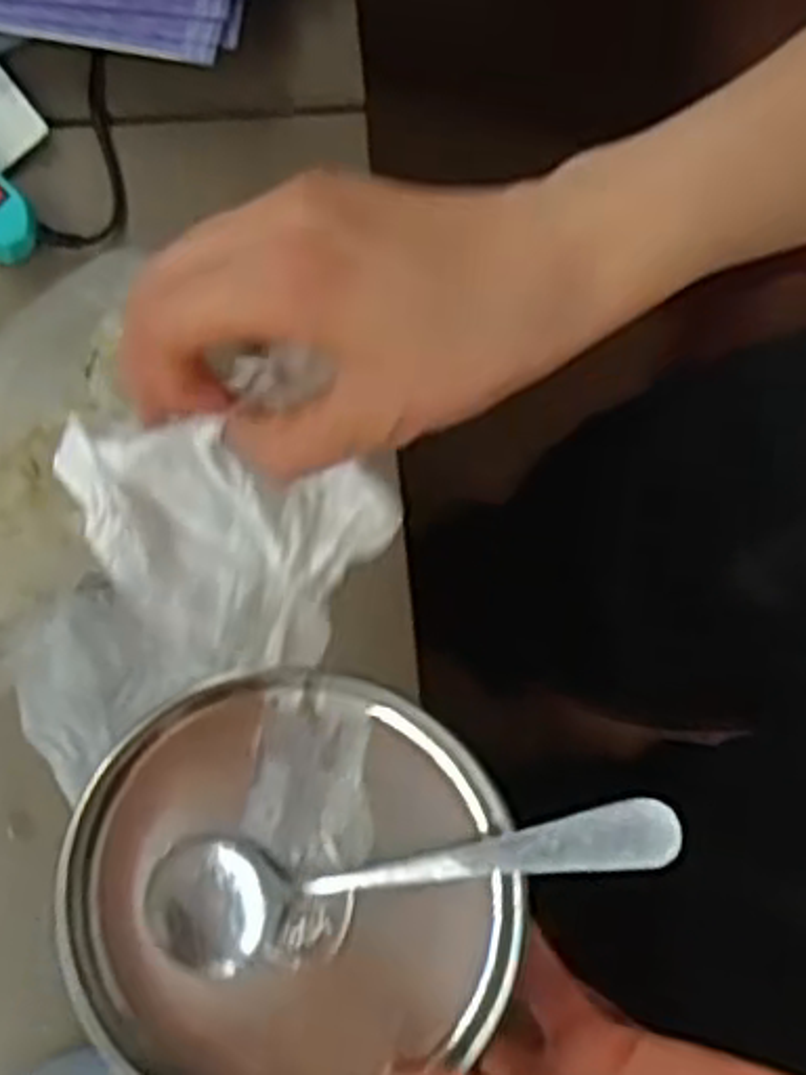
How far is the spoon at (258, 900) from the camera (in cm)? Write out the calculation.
Edge pixels: (146, 930), (661, 802)
Physical size across the view ≈ 15.3 cm
Size in pixels = √((661 − 146)² + (930 − 802)²) = 531 px
Focal length ≈ 1270 px
Depth = focal length × physical size / size in pixels = 1270 × 15.3 / 531 = 36.6 cm
